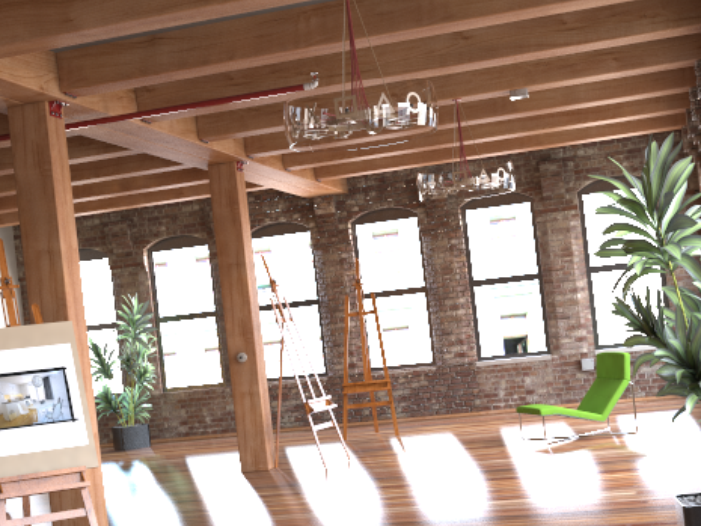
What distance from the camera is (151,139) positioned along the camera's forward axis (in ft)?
36.8

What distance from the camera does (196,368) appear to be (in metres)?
18.5

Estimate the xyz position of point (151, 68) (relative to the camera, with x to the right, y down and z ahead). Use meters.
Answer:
(-1.31, -1.28, 8.79)

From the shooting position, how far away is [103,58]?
29.1ft

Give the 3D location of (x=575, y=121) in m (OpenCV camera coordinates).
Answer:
(2.27, -1.44, 14.03)

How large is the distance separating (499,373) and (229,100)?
883cm

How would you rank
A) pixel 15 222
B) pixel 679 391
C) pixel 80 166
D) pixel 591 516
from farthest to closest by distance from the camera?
pixel 15 222 → pixel 80 166 → pixel 591 516 → pixel 679 391

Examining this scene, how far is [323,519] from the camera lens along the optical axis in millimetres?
9395

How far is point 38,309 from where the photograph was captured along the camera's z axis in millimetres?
8295

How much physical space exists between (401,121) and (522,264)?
11.1 meters

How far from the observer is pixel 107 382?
18.8 metres

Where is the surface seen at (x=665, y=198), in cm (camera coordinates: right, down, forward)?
(145, -30, 642)

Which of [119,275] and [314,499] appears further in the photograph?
[119,275]

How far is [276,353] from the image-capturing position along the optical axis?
18.3 metres

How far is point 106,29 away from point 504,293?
35.9 ft

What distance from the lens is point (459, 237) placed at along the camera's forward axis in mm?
17692

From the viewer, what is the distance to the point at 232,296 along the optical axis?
520 inches

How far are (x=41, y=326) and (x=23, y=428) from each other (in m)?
0.68

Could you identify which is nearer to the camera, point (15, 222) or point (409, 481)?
point (409, 481)

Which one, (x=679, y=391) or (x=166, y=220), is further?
(x=166, y=220)

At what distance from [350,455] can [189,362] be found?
5320 mm

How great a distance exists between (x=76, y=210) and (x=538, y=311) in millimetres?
6083

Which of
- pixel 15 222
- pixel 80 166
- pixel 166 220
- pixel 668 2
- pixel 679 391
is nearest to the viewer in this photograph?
pixel 679 391
